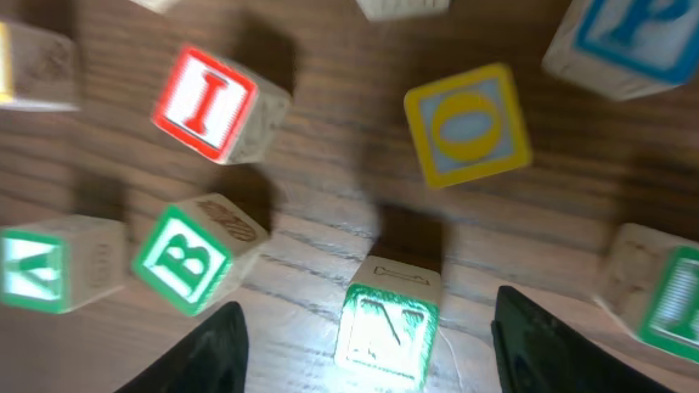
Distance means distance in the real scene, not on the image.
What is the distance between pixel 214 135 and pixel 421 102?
0.067 metres

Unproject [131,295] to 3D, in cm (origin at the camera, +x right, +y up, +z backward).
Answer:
(-9.8, -4.5, -18.1)

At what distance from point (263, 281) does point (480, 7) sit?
134 mm

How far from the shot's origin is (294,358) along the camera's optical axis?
0.167 m

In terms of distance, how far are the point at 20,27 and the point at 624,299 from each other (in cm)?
23.1

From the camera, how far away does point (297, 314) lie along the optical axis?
0.164m

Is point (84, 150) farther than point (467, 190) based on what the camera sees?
Yes

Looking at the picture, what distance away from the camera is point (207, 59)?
0.416 feet

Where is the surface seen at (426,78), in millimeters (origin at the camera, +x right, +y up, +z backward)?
(28, 43, -141)

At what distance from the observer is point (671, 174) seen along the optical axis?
128 millimetres

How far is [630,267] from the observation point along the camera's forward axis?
12.0 centimetres

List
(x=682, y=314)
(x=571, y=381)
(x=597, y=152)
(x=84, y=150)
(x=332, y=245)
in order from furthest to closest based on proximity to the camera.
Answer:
(x=84, y=150) > (x=332, y=245) > (x=597, y=152) > (x=682, y=314) > (x=571, y=381)

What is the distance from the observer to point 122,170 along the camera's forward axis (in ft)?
0.572

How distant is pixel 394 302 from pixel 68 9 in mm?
184

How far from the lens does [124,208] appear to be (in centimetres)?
17.6

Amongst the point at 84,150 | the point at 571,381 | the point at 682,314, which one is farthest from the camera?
the point at 84,150

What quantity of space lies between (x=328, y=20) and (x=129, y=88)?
91 millimetres

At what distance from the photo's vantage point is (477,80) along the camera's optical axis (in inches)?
4.30

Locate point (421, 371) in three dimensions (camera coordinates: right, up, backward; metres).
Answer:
(0.022, -0.055, -0.123)

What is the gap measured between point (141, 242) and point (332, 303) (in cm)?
9.0

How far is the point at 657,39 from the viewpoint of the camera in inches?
3.86

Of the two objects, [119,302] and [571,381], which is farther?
[119,302]

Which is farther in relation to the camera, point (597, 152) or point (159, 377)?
point (597, 152)
